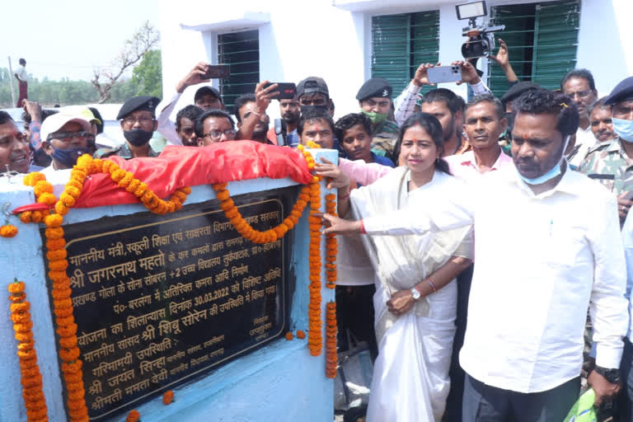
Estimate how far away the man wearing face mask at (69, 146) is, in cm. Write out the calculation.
Edge pixels: (62, 112), (62, 170)
True size ≈ 28.6 cm
Size in the image = 170 - 112 = 58 px
Focal length ≈ 500 px
Depth = focal length · true size / size in the image = 500 · 28.6 / 58 = 246.6 cm
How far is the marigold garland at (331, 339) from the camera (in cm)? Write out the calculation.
Edge pixels: (332, 301), (331, 378)
True size ≈ 39.9 cm
Size in the image = √((332 - 331)² + (378 - 301)²) = 77 px
Depth = focal length · true size / size in the image = 500 · 39.9 / 77 = 259.1 cm
